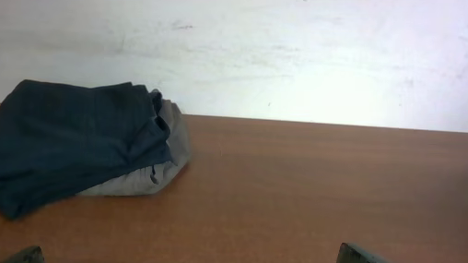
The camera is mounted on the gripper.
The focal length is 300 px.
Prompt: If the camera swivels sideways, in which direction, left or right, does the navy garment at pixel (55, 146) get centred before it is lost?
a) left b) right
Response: a) left

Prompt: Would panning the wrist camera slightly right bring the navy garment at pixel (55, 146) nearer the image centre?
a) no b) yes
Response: a) no

